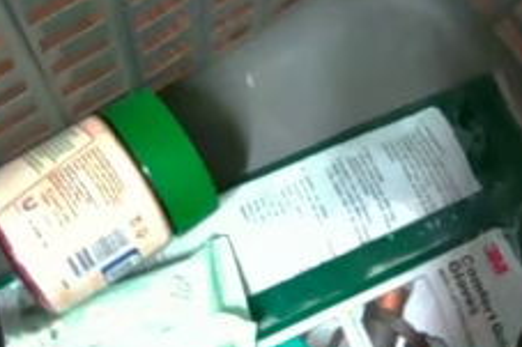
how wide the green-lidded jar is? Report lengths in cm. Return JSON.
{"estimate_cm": 8.4}
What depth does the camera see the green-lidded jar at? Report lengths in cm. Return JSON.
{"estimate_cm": 29.6}
